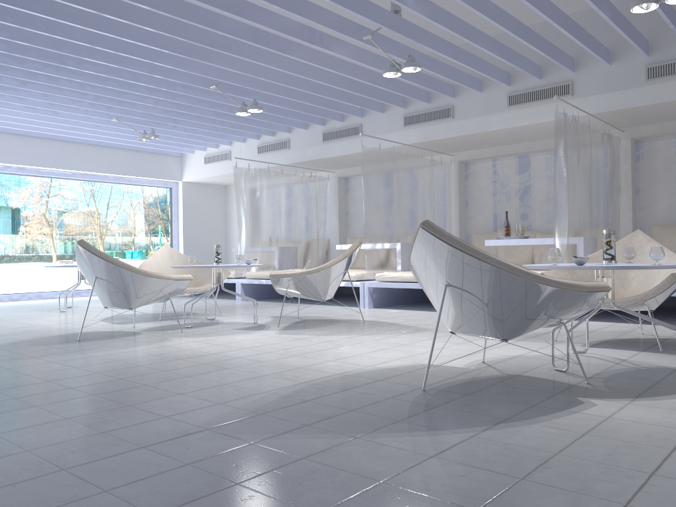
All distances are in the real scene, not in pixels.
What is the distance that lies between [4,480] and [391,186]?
582 cm

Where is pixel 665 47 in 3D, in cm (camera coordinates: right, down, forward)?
(308, -193, 550)

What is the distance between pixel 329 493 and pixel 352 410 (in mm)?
799

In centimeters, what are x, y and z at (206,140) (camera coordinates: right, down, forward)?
(-210, -180, 937)

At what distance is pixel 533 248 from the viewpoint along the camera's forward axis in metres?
7.28

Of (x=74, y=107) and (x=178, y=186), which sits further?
(x=178, y=186)

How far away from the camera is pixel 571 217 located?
213 inches

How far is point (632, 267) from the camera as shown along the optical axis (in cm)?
273

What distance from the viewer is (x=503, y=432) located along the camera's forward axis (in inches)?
77.7

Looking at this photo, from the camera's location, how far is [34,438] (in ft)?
6.53

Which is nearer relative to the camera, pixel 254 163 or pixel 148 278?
pixel 148 278

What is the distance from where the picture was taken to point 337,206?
375 inches

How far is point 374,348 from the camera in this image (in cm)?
379

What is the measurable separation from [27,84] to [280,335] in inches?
166

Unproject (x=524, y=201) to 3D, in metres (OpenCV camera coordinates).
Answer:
(2.44, -0.68, 7.66)

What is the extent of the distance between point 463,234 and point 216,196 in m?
5.19

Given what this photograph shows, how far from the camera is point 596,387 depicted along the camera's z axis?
2.59m

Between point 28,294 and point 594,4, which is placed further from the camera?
point 28,294

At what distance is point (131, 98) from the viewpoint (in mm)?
6865

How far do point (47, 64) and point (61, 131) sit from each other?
122 inches

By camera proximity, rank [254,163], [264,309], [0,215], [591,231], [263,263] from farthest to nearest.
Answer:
[0,215], [254,163], [263,263], [264,309], [591,231]

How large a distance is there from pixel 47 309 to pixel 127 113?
105 inches

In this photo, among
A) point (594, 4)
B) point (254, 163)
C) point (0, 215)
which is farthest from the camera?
point (0, 215)
